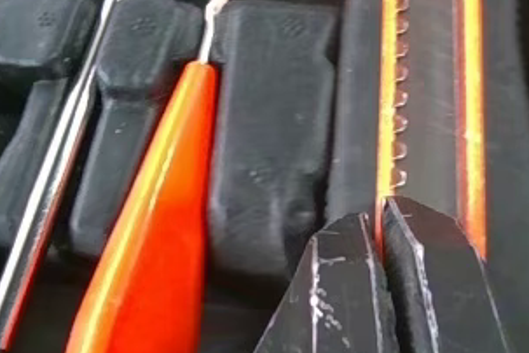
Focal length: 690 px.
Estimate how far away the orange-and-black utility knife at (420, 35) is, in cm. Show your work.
Actual span ~ 2.8 cm
Edge pixels: (345, 24), (509, 48)
Span in pixels = sqrt((509 - 345)**2 + (48 - 24)**2) = 166 px
Distance from the camera = focal length * actual span / span in pixels = 690 * 2.8 / 166 = 11.6 cm
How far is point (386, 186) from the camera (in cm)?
10.5
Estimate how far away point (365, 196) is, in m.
0.104
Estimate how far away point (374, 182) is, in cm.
10.5
